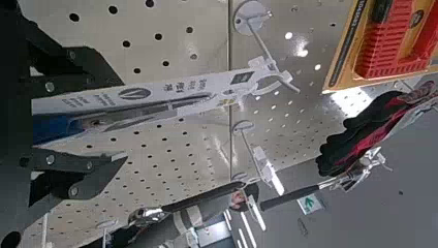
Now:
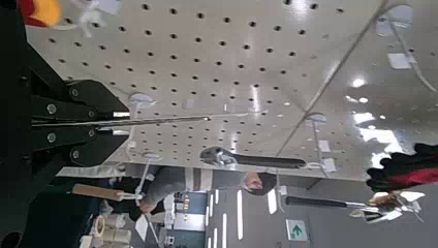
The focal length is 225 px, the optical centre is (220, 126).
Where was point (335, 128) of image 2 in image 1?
[268, 125]
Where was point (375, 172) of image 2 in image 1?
[320, 155]
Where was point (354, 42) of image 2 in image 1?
[226, 51]
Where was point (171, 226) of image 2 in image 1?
[198, 245]
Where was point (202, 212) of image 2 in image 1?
[221, 218]
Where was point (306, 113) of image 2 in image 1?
[230, 126]
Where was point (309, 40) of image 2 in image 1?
[178, 68]
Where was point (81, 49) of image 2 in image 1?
out of view
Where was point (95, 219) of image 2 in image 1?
out of view
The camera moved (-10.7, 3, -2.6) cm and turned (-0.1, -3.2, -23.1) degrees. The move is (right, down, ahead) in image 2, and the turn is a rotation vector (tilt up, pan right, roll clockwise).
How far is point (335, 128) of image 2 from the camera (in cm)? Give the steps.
Same point in image 1: (268, 125)
Lens distortion: small
Without the rotation = (268, 125) rotated by (0.1, 3.2, 23.1) degrees = (278, 146)
Parallax in x = 278 - 335 = -57 px
Pixels from centre = 278 - 220 = 58 px
Depth = (focal length * move right - pixels from centre * move ahead) / parallax = (225 * (-10.7) - 58 * (-2.6)) / (-57) = (-2407.5 - (-150.8)) / (-57) = -2256.7 / (-57) = 39.6 cm
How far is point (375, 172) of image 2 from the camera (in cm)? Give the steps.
Same point in image 1: (320, 155)
Lens distortion: small
Without the rotation = (320, 155) rotated by (0.1, 3.2, 23.1) degrees = (315, 196)
Parallax in x = 315 - 375 = -60 px
Pixels from centre = 315 - 220 = 95 px
Depth = (focal length * move right - pixels from centre * move ahead) / parallax = (225 * (-10.7) - 95 * (-2.6)) / (-60) = (-2407.5 - (-247)) / (-60) = -2160.5 / (-60) = 36.0 cm
